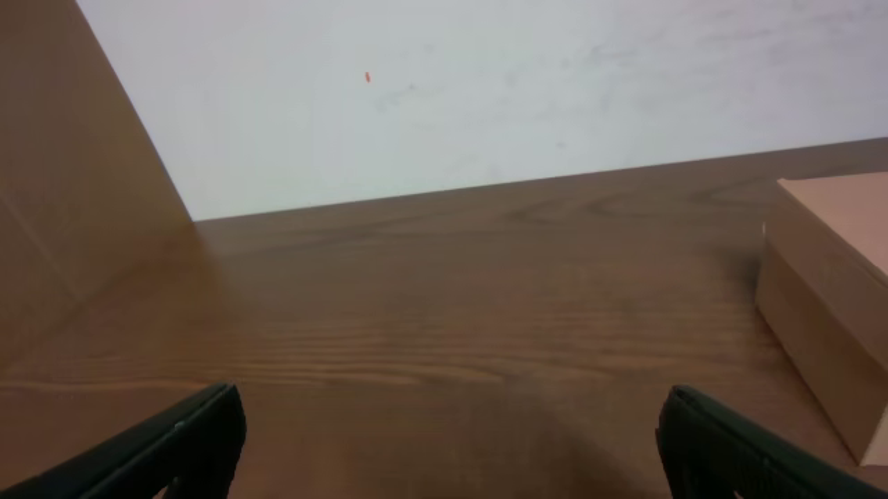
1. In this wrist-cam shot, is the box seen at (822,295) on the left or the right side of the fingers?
right
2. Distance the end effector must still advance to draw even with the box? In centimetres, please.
13.7
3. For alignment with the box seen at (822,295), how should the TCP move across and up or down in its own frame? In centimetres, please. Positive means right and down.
[20.5, 5.7]
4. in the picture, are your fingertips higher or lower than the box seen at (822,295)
lower
